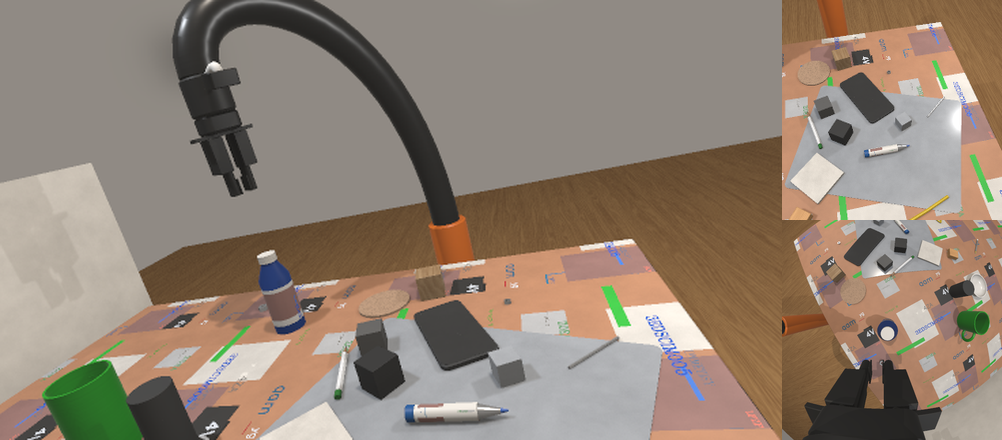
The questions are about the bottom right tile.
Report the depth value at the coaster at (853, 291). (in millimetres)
376 millimetres
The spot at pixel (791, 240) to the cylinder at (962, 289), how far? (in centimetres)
227.9 centimetres
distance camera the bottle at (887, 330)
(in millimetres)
264 millimetres
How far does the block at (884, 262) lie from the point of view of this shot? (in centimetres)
33.4 centimetres
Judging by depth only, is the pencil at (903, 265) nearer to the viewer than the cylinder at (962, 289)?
nope
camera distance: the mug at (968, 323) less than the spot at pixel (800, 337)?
yep
